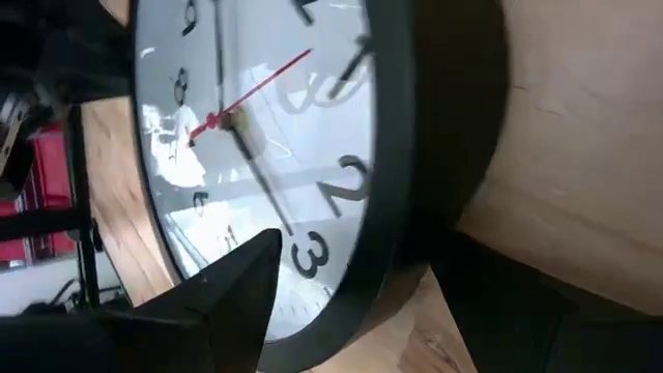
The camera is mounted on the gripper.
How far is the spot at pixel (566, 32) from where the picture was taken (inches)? It's about 3.0in away.
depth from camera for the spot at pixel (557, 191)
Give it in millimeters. Looks like 80mm.
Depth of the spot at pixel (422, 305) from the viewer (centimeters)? 11.2cm.
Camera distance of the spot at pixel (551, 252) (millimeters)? Approximately 83mm.
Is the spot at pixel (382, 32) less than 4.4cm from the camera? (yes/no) no
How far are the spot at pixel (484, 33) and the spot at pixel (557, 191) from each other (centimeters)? roughly 4.2cm
